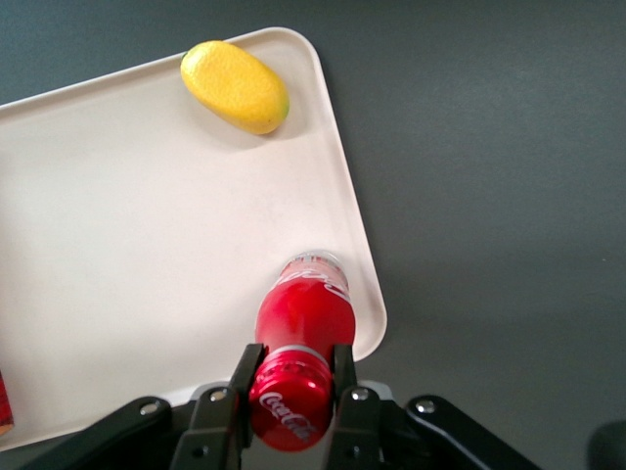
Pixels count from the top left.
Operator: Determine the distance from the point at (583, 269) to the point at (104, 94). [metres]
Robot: I'd say 0.411 metres.
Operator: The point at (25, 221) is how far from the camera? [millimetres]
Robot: 306 millimetres.
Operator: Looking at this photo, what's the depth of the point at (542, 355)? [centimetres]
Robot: 30.3 centimetres or so.
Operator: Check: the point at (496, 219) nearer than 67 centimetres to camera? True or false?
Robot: true
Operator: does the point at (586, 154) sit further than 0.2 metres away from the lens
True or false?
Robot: true
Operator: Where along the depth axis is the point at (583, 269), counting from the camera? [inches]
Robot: I'd estimate 11.8 inches.
